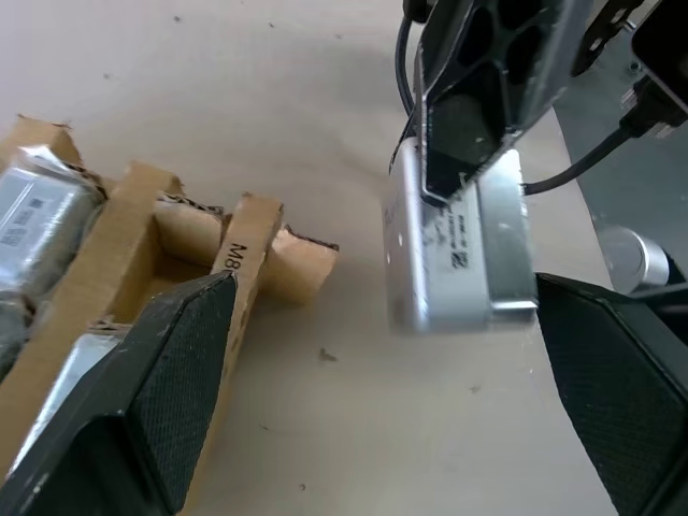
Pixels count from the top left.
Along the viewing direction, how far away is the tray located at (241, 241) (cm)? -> 16.1 cm
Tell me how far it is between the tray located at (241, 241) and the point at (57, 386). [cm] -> 7.4 cm
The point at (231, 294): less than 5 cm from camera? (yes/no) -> No
